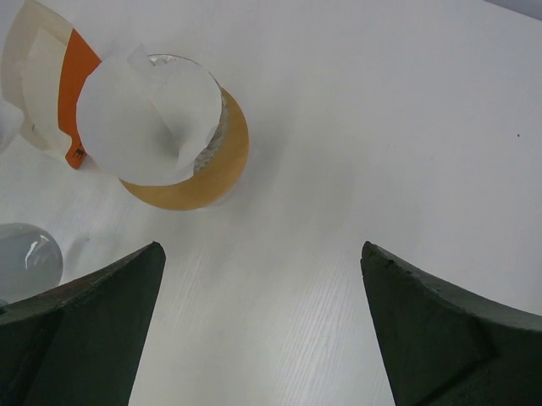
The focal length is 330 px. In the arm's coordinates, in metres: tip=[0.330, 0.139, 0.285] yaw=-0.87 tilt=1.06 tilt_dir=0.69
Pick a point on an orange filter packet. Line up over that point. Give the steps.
Orange filter packet: pixel (72, 91)
Where the gripper would land: (261, 261)
Gap right in the picture: about -0.196 m
Gap up in the picture: about 0.169 m
Picture right, in the arm's axes = (cos(yaw), sin(yaw)) = (cos(-0.87), sin(-0.87)) = (0.645, -0.764)
Picture up, in the arm's axes = (-sin(yaw), cos(yaw)) = (0.764, 0.645)
Move = gap right * picture right + gap up * picture up = -0.196 * (0.645, -0.764) + 0.169 * (0.764, 0.645) = (0.003, 0.259) m
Target = tip + move = (0.330, 0.139) + (0.003, 0.259) = (0.333, 0.398) m
Length of the move = sqrt(0.003^2 + 0.259^2) = 0.259 m
Lined up before the move (within 0.02 m)? 0.259 >= 0.02, so no
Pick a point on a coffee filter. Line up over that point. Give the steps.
Coffee filter: pixel (148, 114)
Where the gripper would land: (261, 261)
Gap right in the picture: about -0.091 m
Gap up in the picture: about 0.111 m
Picture right, in the arm's axes = (cos(yaw), sin(yaw)) = (cos(-0.87), sin(-0.87)) = (0.645, -0.764)
Picture up, in the arm's axes = (-sin(yaw), cos(yaw)) = (0.764, 0.645)
Move = gap right * picture right + gap up * picture up = -0.091 * (0.645, -0.764) + 0.111 * (0.764, 0.645) = (0.026, 0.141) m
Target = tip + move = (0.330, 0.139) + (0.026, 0.141) = (0.356, 0.280) m
Length of the move = sqrt(0.026^2 + 0.141^2) = 0.143 m
Lined up before the move (within 0.02 m)? 0.143 >= 0.02, so no
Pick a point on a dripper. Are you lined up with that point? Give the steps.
Dripper: pixel (216, 169)
Where the gripper would land: (261, 261)
Gap right in the picture: about -0.038 m
Gap up in the picture: about 0.073 m
Picture right, in the arm's axes = (cos(yaw), sin(yaw)) = (cos(-0.87), sin(-0.87)) = (0.645, -0.764)
Picture up, in the arm's axes = (-sin(yaw), cos(yaw)) = (0.764, 0.645)
Move = gap right * picture right + gap up * picture up = -0.038 * (0.645, -0.764) + 0.073 * (0.764, 0.645) = (0.031, 0.076) m
Target = tip + move = (0.330, 0.139) + (0.031, 0.076) = (0.361, 0.215) m
Length of the move = sqrt(0.031^2 + 0.076^2) = 0.082 m
Lined up (within 0.02 m)? 0.082 >= 0.02, so no
